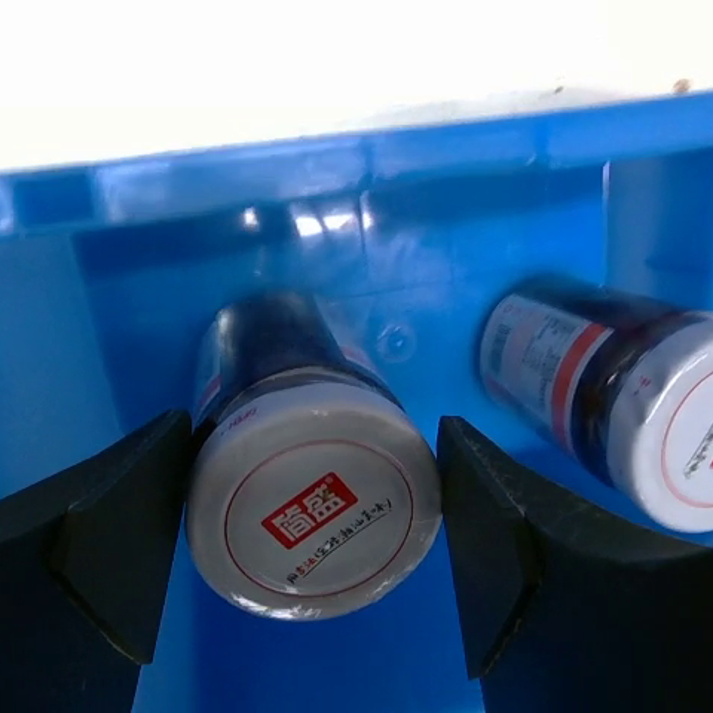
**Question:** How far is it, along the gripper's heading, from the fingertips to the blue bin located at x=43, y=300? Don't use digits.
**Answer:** Fifty-eight millimetres.

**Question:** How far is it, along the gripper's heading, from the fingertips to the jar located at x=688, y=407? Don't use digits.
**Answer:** Six millimetres.

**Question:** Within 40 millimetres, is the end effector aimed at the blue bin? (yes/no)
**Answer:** No.

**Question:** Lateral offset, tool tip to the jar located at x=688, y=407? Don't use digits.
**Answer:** Right ninety-eight millimetres.

